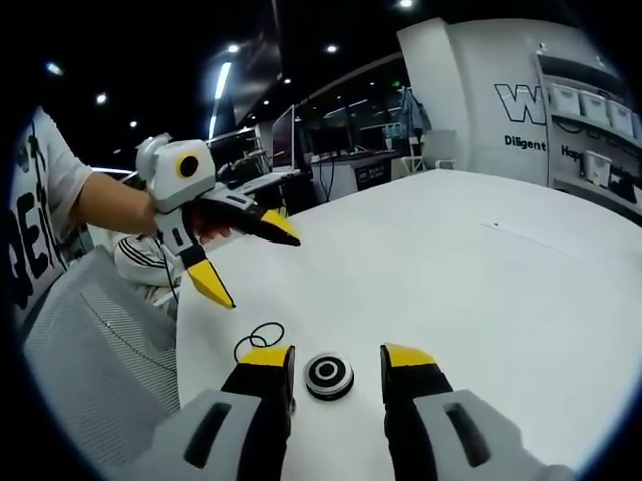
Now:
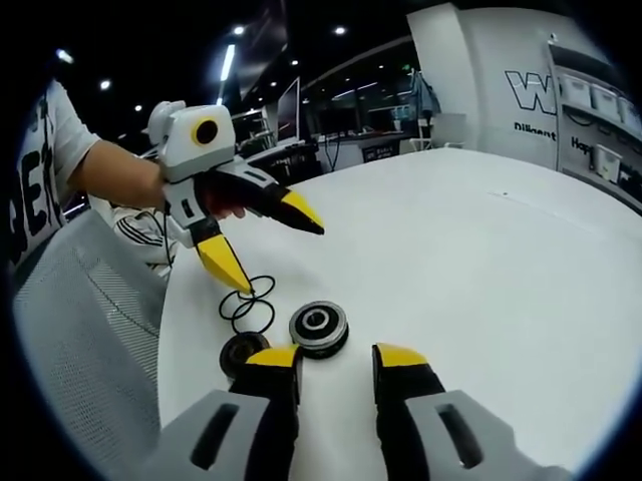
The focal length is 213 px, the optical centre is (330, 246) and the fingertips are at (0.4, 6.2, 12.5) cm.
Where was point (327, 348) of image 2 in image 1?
[336, 393]
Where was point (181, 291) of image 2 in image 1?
[190, 323]
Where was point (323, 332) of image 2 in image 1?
[333, 381]
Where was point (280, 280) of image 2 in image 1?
[288, 326]
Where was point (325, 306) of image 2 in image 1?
[334, 357]
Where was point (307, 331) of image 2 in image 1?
[319, 379]
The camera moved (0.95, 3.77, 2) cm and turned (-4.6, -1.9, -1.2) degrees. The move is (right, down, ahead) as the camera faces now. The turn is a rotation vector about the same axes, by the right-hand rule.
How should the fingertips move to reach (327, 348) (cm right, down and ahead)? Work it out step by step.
In image 1: (336, 393)
Lens distortion: too large to triangulate
Depth ~ 12.8 cm
Right of the camera ~ -0.2 cm
Down from the camera ~ 6.7 cm
From the fingertips = (right, down, depth) - fingertips = (-0.2, 6.7, 12.8) - (0.4, 6.2, 12.5) = (-0.6, 0.5, 0.3) cm
If I closed now, would that point be between the fingertips? yes
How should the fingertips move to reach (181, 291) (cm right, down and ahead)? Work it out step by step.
In image 1: (190, 323)
Lens distortion: too large to triangulate
Depth ~ 23.8 cm
Right of the camera ~ -20.8 cm
Down from the camera ~ 6.2 cm
From the fingertips = (right, down, depth) - fingertips = (-20.8, 6.2, 23.8) - (0.4, 6.2, 12.5) = (-21.2, 0.0, 11.3) cm
If I closed now, would that point be between the fingertips? no
